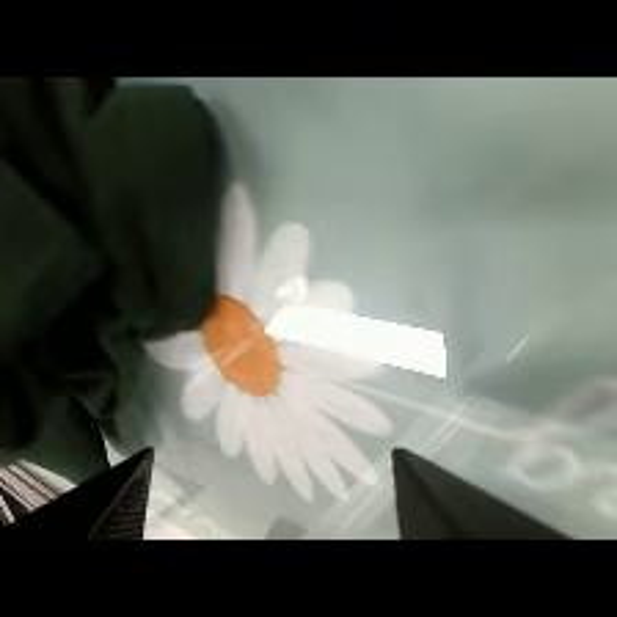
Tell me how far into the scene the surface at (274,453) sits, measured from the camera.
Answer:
10.9 in
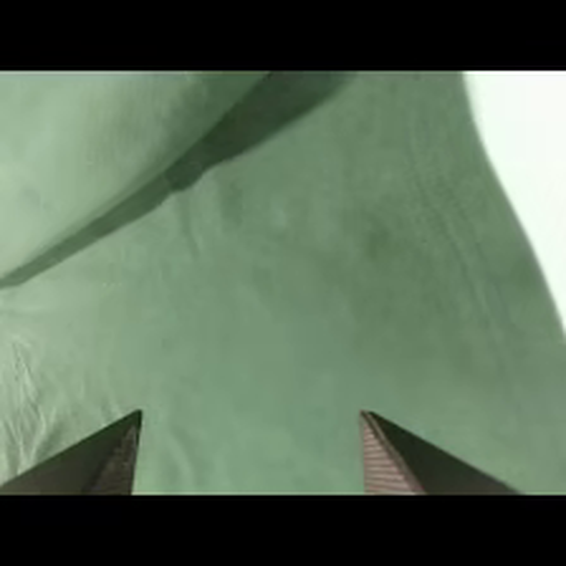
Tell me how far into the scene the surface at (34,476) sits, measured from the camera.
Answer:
5.5 in
